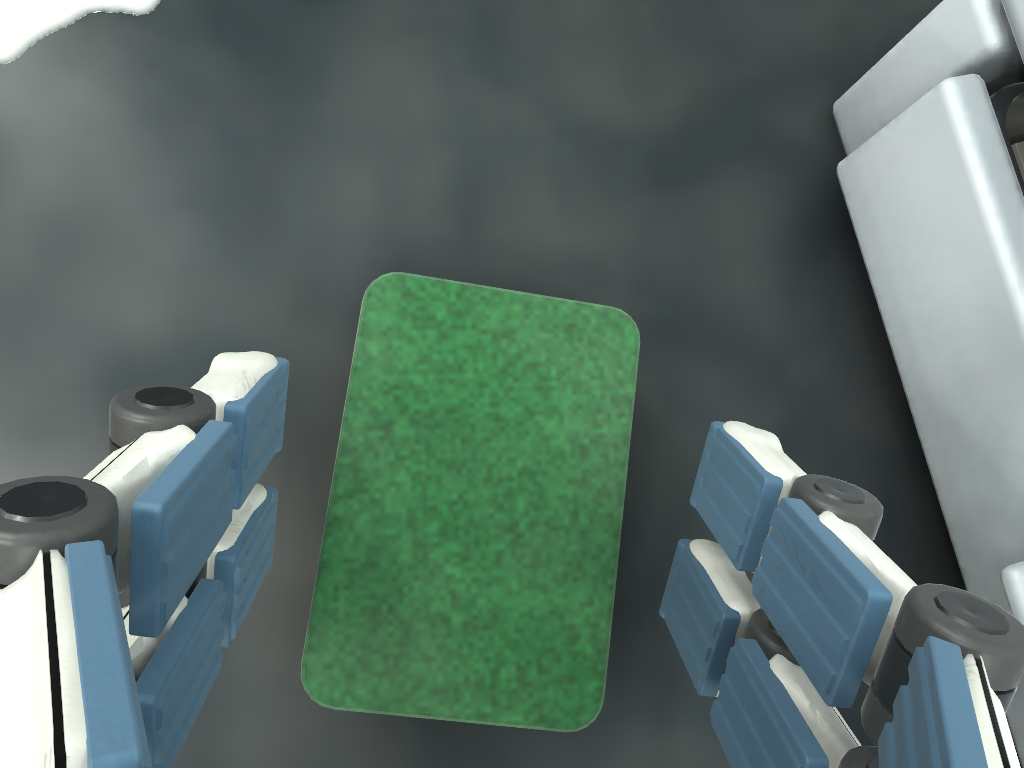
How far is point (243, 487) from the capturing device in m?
0.13

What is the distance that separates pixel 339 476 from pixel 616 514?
0.201 ft

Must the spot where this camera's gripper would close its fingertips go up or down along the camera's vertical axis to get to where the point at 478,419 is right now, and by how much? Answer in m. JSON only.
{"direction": "up", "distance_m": 0.020}

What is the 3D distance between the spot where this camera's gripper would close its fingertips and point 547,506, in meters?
0.02

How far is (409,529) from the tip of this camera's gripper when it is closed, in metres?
0.02

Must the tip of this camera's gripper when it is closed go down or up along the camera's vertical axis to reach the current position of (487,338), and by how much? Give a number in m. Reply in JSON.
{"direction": "up", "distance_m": 0.038}

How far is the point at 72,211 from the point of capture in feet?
0.64

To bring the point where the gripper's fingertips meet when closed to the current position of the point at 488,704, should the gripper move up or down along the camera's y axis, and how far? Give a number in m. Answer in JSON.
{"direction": "down", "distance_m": 0.040}

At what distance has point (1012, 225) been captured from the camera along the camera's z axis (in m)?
0.17

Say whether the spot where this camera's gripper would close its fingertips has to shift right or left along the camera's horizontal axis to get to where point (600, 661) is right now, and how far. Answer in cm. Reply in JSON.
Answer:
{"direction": "right", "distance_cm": 2.3}

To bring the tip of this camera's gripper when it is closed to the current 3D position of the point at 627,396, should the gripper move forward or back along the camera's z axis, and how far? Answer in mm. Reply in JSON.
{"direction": "forward", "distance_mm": 27}

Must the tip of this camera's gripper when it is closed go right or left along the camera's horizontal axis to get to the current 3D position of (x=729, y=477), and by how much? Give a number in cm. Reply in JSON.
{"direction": "right", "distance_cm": 4.6}

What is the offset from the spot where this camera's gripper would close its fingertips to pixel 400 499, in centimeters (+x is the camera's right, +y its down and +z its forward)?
(-2.0, -0.3, 1.7)

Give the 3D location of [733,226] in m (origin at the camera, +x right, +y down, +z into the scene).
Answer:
(0.064, -0.046, 0.219)

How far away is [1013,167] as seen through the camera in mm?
168

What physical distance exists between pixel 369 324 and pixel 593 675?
91 mm

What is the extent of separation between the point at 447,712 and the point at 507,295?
3.58 inches

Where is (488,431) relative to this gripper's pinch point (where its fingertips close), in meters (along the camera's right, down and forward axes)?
(-0.001, -0.017, 0.022)

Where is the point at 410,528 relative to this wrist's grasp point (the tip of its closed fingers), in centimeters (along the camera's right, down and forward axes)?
(-1.8, 0.3, 1.6)

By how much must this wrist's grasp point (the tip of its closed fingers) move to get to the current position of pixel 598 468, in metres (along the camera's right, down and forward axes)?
(0.024, -0.009, 0.024)
